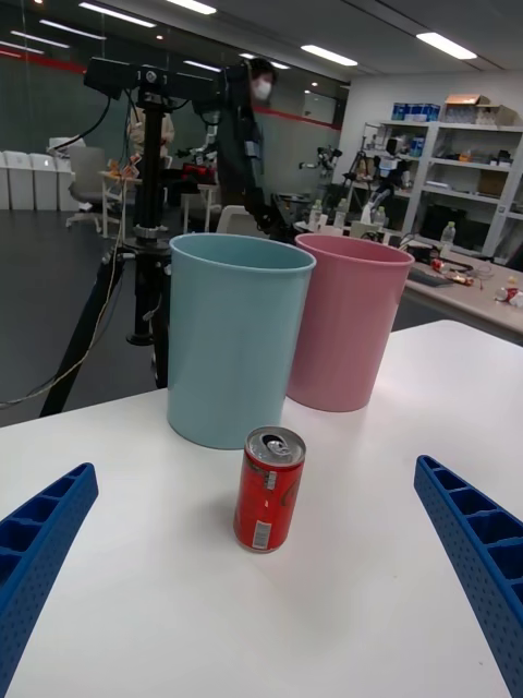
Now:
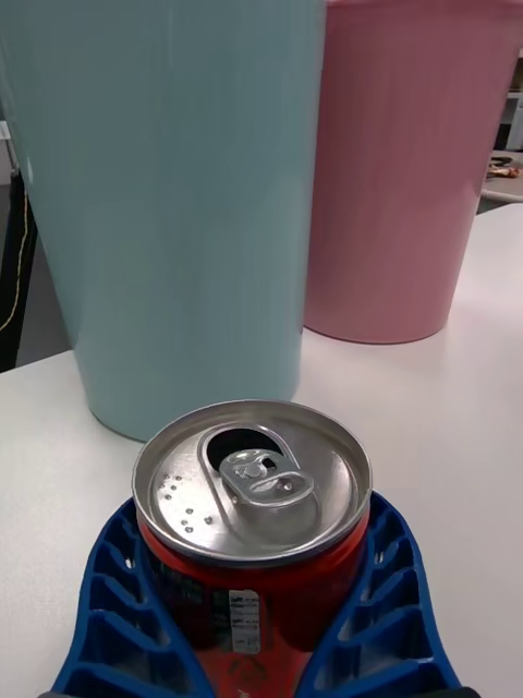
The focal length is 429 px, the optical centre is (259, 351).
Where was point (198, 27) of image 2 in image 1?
[265, 295]
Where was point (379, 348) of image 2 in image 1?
[328, 413]
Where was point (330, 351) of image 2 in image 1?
[300, 411]
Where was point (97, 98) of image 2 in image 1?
[225, 311]
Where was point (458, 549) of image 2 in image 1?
[342, 504]
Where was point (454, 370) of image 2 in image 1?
[365, 430]
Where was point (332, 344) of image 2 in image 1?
[302, 407]
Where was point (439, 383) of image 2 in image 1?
[355, 436]
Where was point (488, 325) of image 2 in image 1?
[393, 407]
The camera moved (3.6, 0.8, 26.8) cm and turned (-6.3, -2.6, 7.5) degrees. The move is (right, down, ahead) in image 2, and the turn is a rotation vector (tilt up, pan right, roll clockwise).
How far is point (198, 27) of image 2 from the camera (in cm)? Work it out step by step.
In image 1: (265, 295)
Lens distortion: small
Corrected for the turn = (265, 295) rotated by (6.3, 2.6, -7.5) degrees = (274, 245)
Shift in y = 245 - 27 = 218 px
Pixels from centre = 245 - 351 = -106 px
Depth = (focal length · move down - pixels from centre · move ahead) / shift = (429 · 0.8 - (-106) · 26.8) / 218 = (343.2 - (-2840.8)) / 218 = 3184 / 218 = 14.6 cm
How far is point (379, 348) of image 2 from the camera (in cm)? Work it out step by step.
In image 1: (328, 413)
Lens distortion: small
Corrected for the turn = (328, 413) rotated by (6.3, 2.6, -7.5) degrees = (352, 355)
Shift in x = 352 - 379 = -27 px
Pixels from centre = 352 - 259 = 93 px
Depth = (focal length · move right - pixels from centre · move ahead) / shift = (429 · 3.6 - 93 · 26.8) / (-27) = (1544.4 - 2492.4) / (-27) = -948 / (-27) = 35.1 cm
